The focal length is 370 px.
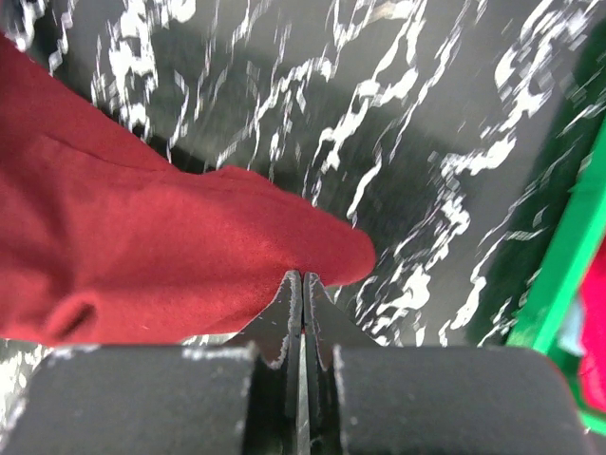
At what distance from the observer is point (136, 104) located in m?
0.36

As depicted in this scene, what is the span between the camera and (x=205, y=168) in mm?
359

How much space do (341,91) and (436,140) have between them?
99 millimetres

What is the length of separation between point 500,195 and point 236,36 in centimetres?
28.6

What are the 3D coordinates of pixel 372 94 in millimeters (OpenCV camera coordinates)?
(64, -122, 342)

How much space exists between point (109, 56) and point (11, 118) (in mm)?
103

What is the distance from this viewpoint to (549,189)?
0.34 metres

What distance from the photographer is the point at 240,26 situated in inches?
13.55

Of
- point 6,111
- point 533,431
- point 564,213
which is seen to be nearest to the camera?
point 533,431

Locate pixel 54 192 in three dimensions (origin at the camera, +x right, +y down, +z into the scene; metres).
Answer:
(-0.205, -0.029, 0.307)

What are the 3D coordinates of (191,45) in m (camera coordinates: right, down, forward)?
(-0.104, -0.171, 0.349)

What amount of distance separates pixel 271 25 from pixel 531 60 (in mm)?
238

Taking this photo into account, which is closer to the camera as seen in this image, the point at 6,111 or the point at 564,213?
the point at 6,111

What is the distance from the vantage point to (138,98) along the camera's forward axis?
0.36 m

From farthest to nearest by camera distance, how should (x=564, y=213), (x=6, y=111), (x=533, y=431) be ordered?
(x=564, y=213) → (x=6, y=111) → (x=533, y=431)

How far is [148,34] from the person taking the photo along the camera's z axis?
350mm

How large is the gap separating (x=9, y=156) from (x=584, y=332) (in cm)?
49.7

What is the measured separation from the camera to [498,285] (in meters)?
0.35

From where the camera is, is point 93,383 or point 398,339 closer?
point 93,383

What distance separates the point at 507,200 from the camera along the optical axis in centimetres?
34.3

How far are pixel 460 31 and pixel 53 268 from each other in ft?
1.31

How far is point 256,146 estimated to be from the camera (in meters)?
0.35

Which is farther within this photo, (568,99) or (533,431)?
(568,99)
